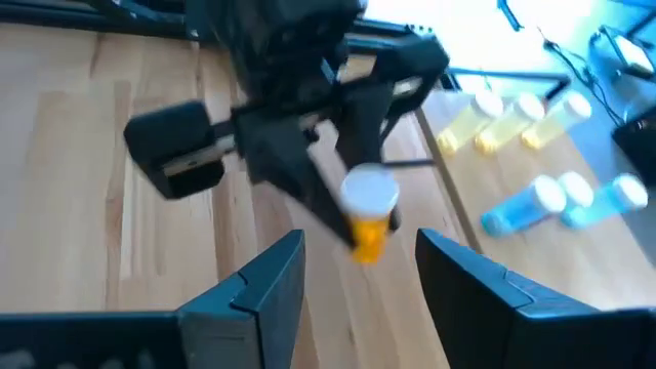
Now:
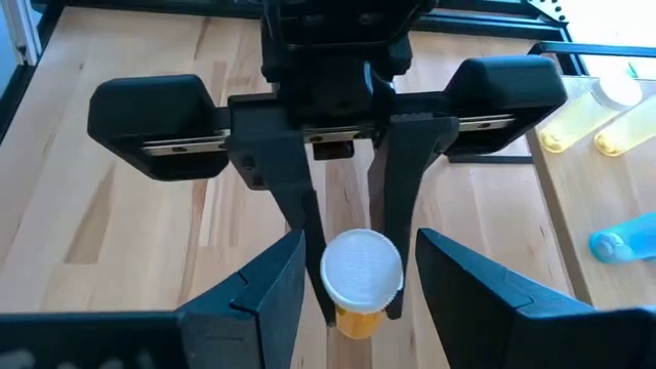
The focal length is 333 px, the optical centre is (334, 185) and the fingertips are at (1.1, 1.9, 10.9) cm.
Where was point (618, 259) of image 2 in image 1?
[502, 233]
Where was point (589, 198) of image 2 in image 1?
[477, 187]
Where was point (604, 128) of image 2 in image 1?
[480, 133]
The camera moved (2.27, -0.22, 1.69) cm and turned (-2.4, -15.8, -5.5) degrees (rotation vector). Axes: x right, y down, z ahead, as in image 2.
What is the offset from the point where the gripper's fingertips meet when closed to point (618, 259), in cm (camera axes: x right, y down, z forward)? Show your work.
In image 1: (502, 233)
Lens distortion: small, but the point shifts too little to triangulate reliably
Depth by eye ≈ 21.2 cm
Right of the camera ≈ 18.4 cm
Down from the camera ≈ 4.8 cm
From the fingertips = (right, down, depth) − fingertips = (18.4, 4.8, 21.2) − (1.1, 1.9, 10.9) = (17.3, 2.9, 10.3) cm
Between the fingers? no
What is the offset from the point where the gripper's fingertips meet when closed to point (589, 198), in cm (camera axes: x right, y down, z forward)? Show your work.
In image 1: (477, 187)
Lens distortion: small, but the point shifts too little to triangulate reliably
Depth by eye ≈ 23.7 cm
Right of the camera ≈ 18.4 cm
Down from the camera ≈ 0.9 cm
From the fingertips = (right, down, depth) − fingertips = (18.4, 0.9, 23.7) − (1.1, 1.9, 10.9) = (17.3, -1.0, 12.8) cm
Between the fingers? no
